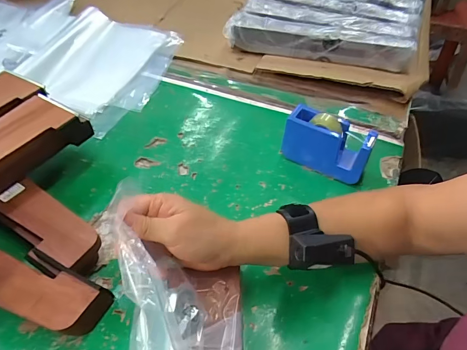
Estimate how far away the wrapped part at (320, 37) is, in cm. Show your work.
Opposite edges: (225, 29), (410, 60)
True size ≈ 38.0 cm
Size in pixels = √((410 − 225)² + (60 − 29)²) = 188 px
Focal length ≈ 350 px
Depth = focal length × true size / size in pixels = 350 × 38.0 / 188 = 70.7 cm
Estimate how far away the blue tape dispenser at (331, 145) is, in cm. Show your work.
Opposite edges: (284, 127), (368, 159)
True size ≈ 13.6 cm
Size in pixels = √((368 − 284)² + (159 − 127)²) = 90 px
Depth = focal length × true size / size in pixels = 350 × 13.6 / 90 = 52.9 cm
